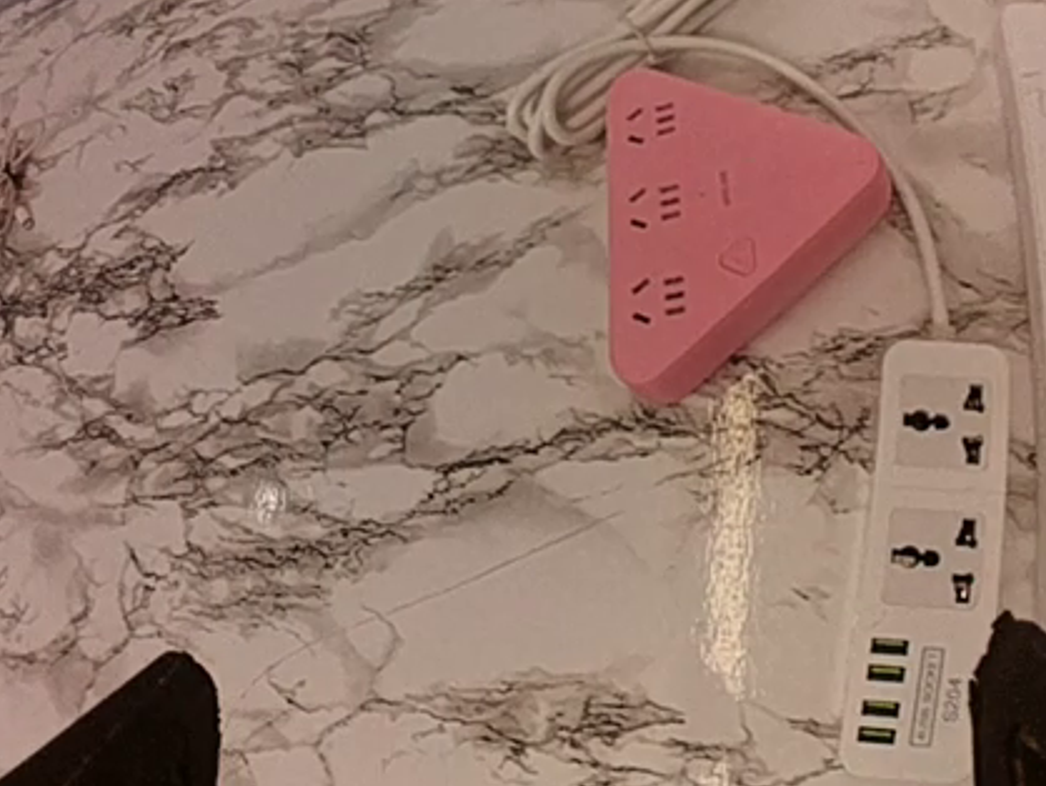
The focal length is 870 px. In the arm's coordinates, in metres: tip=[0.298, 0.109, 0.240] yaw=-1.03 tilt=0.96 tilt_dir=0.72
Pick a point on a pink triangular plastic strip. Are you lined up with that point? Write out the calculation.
Pink triangular plastic strip: pixel (726, 219)
Where the gripper would land if it went straight down: (736, 689)
Error right in the image ≈ 0.012 m
Error up in the image ≈ 0.177 m
Image right, in the arm's axes = (cos(yaw), sin(yaw)) = (cos(-1.03), sin(-1.03)) = (0.515, -0.857)
Image up, in the arm's axes = (-sin(yaw), cos(yaw)) = (0.857, 0.515)
Move = error right × image right + error up × image up = 0.012 × (0.515, -0.857) + 0.177 × (0.857, 0.515) = (0.158, 0.081) m
Goal = tip + move = (0.298, 0.109) + (0.158, 0.081) = (0.456, 0.190) m
Length of the move = √(0.158² + 0.081²) = 0.178 m
Lined up (within 0.02 m)? 0.178 ≥ 0.02, so no
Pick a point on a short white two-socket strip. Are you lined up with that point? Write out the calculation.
Short white two-socket strip: pixel (929, 554)
Where the gripper would land if it went straight down: (736, 689)
Error right in the image ≈ 0.072 m
Error up in the image ≈ 0.041 m
Image right, in the arm's axes = (cos(yaw), sin(yaw)) = (cos(-1.03), sin(-1.03)) = (0.515, -0.857)
Image up, in the arm's axes = (-sin(yaw), cos(yaw)) = (0.857, 0.515)
Move = error right × image right + error up × image up = 0.072 × (0.515, -0.857) + 0.041 × (0.857, 0.515) = (0.072, -0.041) m
Goal = tip + move = (0.298, 0.109) + (0.072, -0.041) = (0.370, 0.068) m
Length of the move = √(0.072² + (-0.041)²) = 0.083 m
Lined up (within 0.02 m)? 0.083 ≥ 0.02, so no
